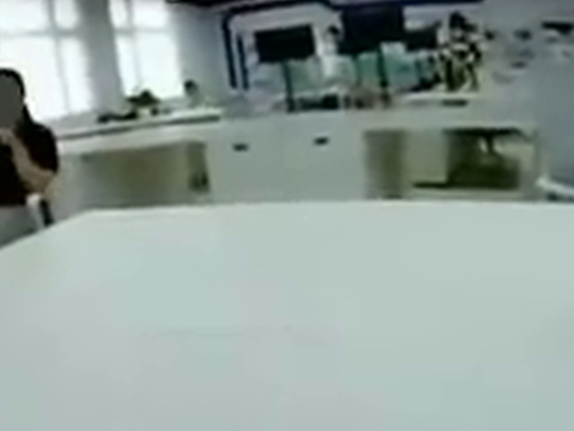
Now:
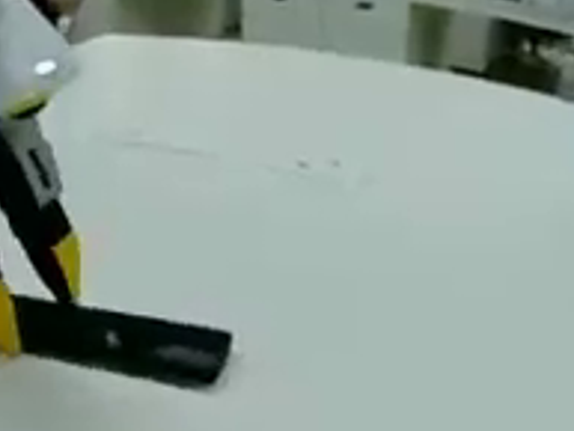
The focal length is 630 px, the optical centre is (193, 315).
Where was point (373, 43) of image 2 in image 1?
[332, 181]
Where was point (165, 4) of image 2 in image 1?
[132, 169]
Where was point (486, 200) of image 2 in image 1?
[459, 320]
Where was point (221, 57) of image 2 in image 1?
[189, 222]
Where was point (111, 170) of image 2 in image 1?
[108, 350]
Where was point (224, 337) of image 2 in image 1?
out of view
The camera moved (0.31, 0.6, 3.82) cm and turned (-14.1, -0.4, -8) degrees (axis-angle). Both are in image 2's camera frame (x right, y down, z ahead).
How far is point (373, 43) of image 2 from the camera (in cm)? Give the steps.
In image 1: (332, 181)
Lens distortion: too large to triangulate
Estimated depth: about 232.4 cm
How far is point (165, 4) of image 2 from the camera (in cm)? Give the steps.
In image 1: (132, 169)
Lens distortion: too large to triangulate
Estimated depth: about 315.2 cm
